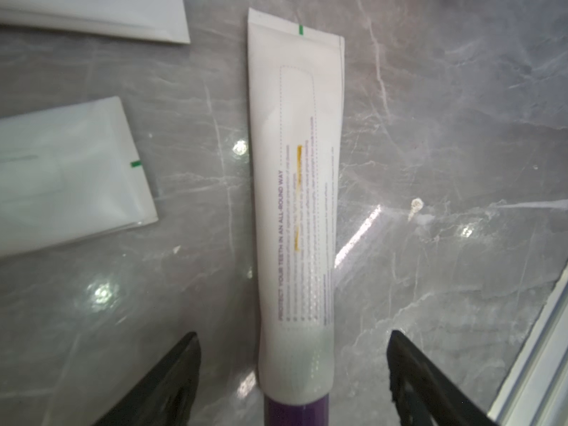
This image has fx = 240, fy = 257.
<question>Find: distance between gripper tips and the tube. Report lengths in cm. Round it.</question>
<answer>11 centimeters away.</answer>
